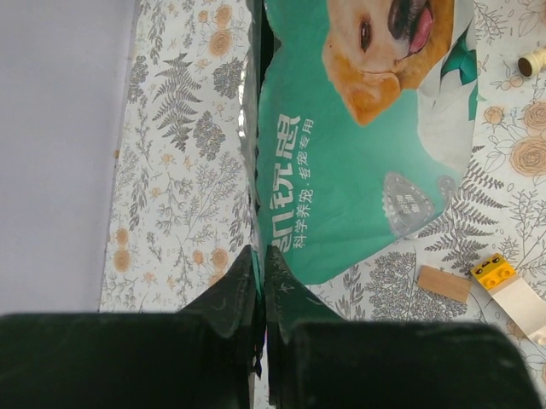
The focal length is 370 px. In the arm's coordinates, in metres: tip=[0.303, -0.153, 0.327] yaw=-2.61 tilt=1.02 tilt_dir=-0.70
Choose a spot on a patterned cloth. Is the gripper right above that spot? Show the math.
Patterned cloth: pixel (537, 210)
Going straight down, the gripper lands at: (392, 240)
Offset right in the image ≈ 0.140 m
Offset up in the image ≈ 0.031 m
Image right, in the arm's axes = (cos(yaw), sin(yaw)) = (cos(-2.61), sin(-2.61)) = (-0.862, -0.507)
Image up, in the arm's axes = (-sin(yaw), cos(yaw)) = (0.507, -0.862)
Move = offset right * image right + offset up * image up = 0.140 * (-0.862, -0.507) + 0.031 * (0.507, -0.862) = (-0.105, -0.098) m
Target = tip + move = (0.303, -0.153) + (-0.105, -0.098) = (0.198, -0.251) m
Length of the move = sqrt((-0.105)^2 + (-0.098)^2) = 0.144 m
Lined up (within 0.02 m)? 0.144 >= 0.02, so no
